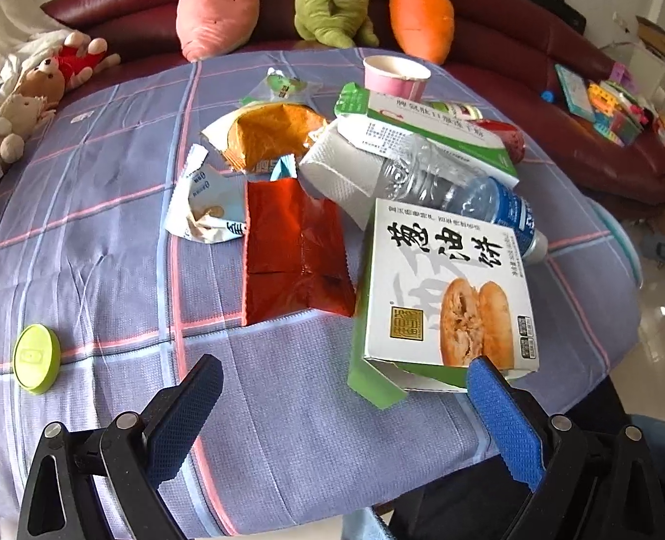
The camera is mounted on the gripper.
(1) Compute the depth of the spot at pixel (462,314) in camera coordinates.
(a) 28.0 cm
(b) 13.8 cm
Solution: b
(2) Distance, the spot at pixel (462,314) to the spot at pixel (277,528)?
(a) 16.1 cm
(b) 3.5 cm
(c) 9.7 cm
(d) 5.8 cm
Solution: a
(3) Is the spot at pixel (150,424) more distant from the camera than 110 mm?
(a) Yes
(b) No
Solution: b
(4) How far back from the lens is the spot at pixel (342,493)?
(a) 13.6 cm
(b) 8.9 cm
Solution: a
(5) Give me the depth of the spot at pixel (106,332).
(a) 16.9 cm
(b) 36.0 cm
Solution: a
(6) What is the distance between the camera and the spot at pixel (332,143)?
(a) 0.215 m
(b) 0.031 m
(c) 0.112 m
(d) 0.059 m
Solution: a
